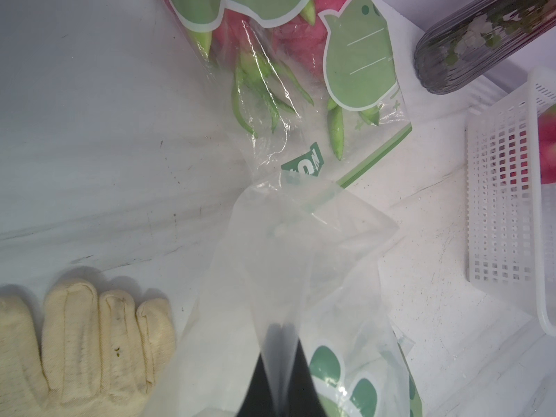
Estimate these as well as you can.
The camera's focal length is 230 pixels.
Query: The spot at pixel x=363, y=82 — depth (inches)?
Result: 10.0in
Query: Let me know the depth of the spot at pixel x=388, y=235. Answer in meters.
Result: 0.333m
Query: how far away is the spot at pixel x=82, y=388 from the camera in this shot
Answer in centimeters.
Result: 19.4cm
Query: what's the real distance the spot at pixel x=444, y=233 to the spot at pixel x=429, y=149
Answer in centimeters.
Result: 13.2cm
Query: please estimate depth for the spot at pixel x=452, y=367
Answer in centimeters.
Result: 36.8cm
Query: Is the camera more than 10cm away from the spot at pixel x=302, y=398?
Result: no
